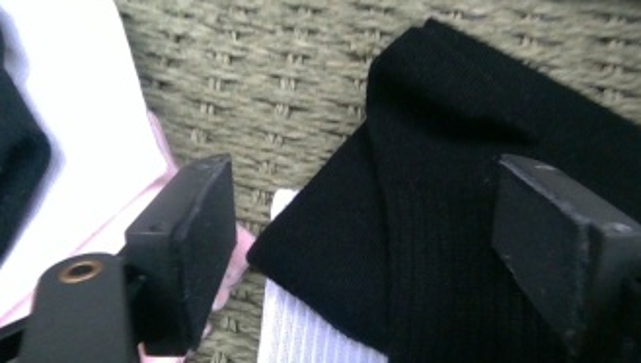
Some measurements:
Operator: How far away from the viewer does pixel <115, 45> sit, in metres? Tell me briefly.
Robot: Pixel <115, 45> appears at a camera distance of 0.141 m.
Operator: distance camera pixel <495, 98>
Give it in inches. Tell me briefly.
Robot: The estimated depth of pixel <495, 98> from the camera is 4.9 in.
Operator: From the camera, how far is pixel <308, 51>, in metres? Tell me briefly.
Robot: Seen from the camera, pixel <308, 51> lies at a depth of 0.151 m.
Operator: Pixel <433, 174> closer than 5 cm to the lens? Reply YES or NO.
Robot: NO
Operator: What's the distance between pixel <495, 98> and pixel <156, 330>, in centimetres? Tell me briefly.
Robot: In the real scene, pixel <495, 98> and pixel <156, 330> are separated by 10.8 cm, point to point.
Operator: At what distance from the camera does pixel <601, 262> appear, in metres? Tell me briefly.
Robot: The distance from the camera to pixel <601, 262> is 0.065 m.
